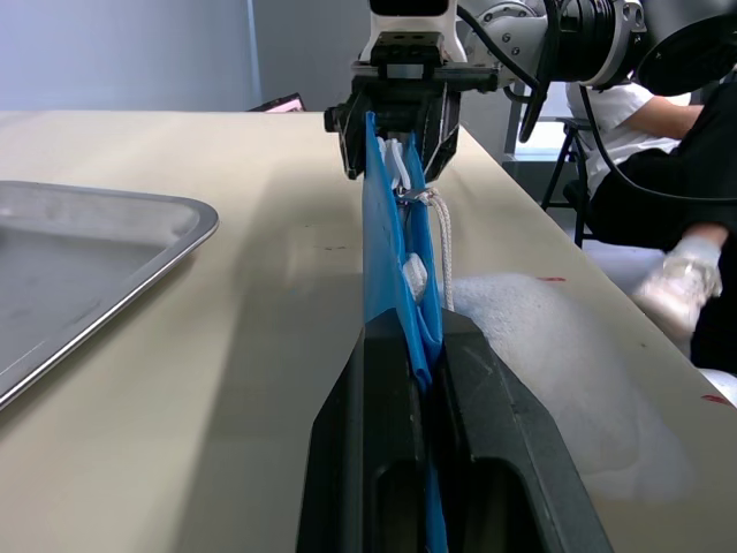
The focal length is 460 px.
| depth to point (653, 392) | 17.6cm |
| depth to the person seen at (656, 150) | 90.7cm |
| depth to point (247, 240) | 29.1cm |
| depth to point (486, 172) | 42.2cm |
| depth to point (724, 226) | 81.6cm |
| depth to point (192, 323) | 21.4cm |
